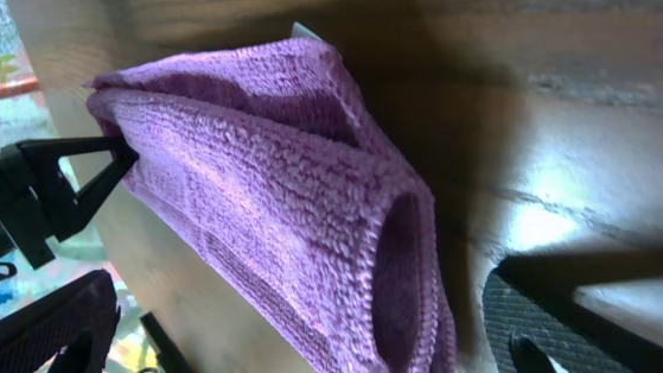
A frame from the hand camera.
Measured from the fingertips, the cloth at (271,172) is 3.2 centimetres away.
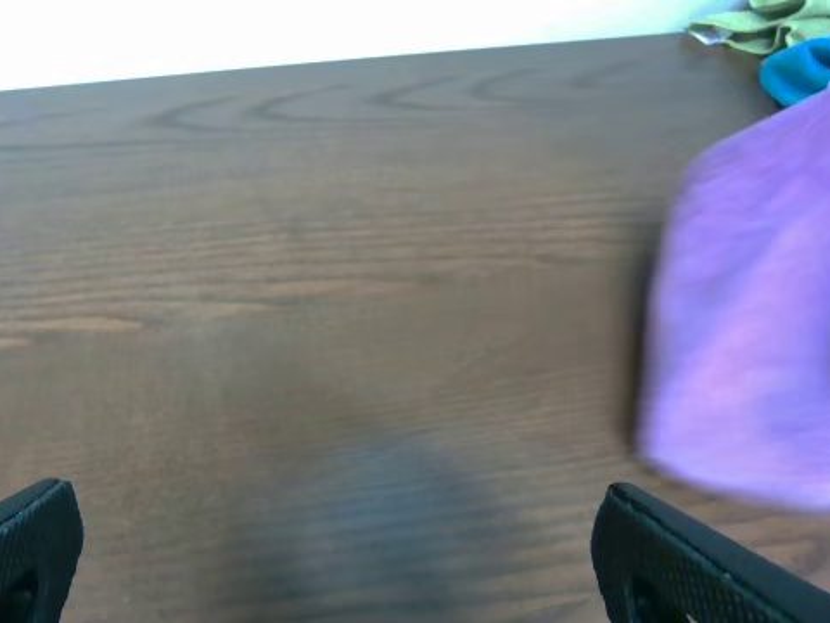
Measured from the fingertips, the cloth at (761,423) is 25.0 centimetres away.
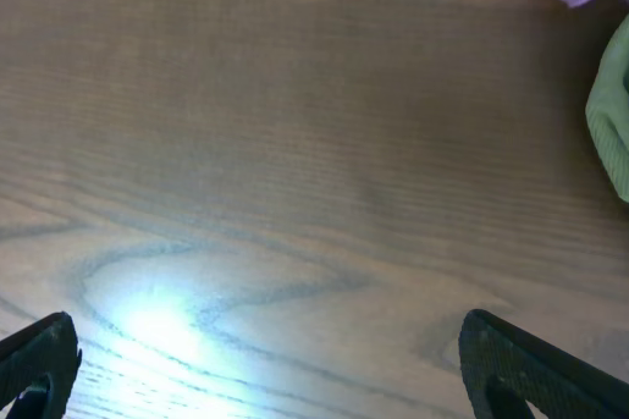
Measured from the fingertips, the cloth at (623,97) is 24.3 centimetres away.
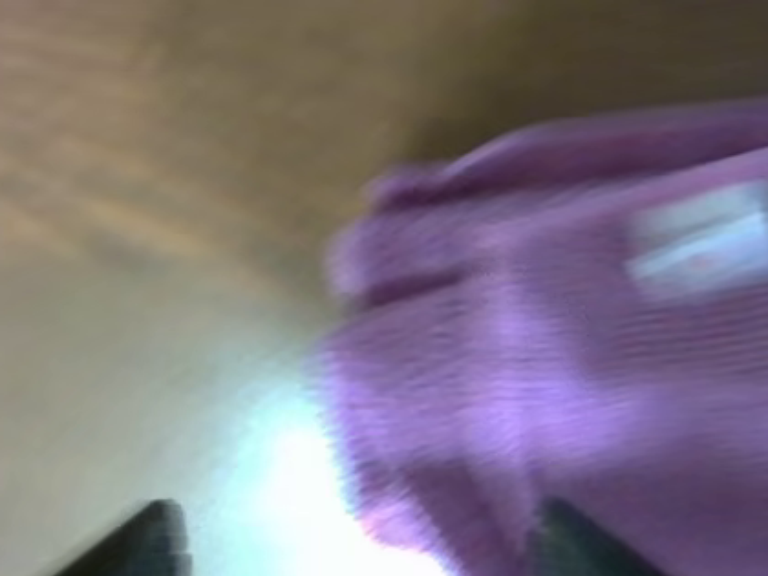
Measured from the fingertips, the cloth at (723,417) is 9.6 centimetres away.
